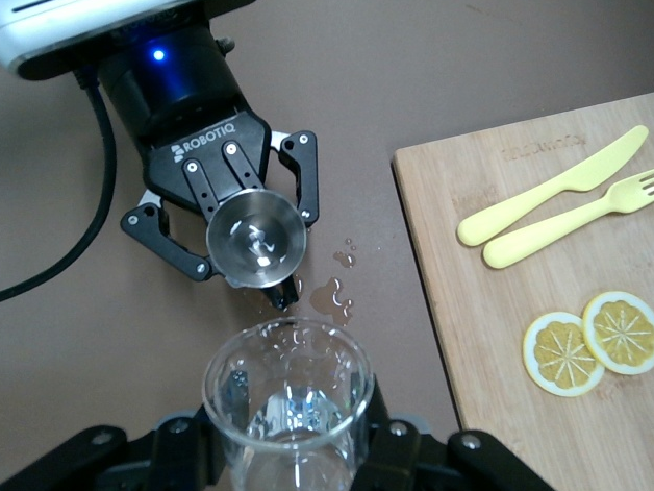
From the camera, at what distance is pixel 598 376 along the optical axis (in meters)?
0.281

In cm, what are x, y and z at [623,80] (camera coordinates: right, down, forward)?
(25.7, -14.3, 34.6)

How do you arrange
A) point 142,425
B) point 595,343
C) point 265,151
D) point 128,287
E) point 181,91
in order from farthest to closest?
point 128,287 → point 142,425 → point 595,343 → point 265,151 → point 181,91

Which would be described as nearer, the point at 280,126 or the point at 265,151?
the point at 265,151

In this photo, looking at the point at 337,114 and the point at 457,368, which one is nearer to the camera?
the point at 457,368

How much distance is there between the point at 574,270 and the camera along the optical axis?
300mm

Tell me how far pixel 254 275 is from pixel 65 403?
0.244 m

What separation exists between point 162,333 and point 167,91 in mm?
208

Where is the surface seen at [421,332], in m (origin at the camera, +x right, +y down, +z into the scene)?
(0.074, 0.068, 0.314)

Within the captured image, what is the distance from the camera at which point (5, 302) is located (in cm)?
33.7

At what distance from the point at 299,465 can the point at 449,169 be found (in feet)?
0.867

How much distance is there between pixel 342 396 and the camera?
0.442ft

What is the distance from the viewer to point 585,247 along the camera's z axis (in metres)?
0.303

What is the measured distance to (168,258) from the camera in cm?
21.0

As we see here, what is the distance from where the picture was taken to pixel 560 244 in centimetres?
30.4

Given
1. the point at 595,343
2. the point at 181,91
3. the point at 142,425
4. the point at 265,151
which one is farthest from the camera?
the point at 142,425

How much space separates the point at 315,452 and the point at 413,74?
33.4 cm

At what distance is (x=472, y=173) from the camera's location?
319mm

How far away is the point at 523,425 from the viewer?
281 millimetres

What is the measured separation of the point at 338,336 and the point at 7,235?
0.351 m

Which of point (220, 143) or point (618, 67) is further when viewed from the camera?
point (618, 67)

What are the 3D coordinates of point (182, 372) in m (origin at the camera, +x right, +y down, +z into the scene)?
(-0.114, 0.101, 0.318)

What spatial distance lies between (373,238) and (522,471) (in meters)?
0.243
